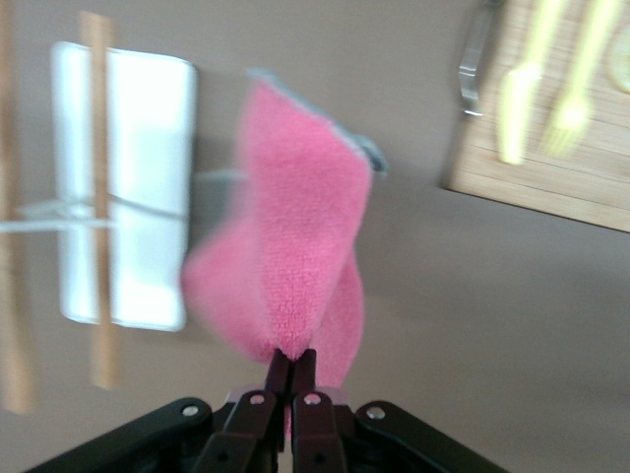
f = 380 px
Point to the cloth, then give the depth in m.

x=295, y=256, 0.145 meters

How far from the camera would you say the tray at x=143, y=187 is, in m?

0.333

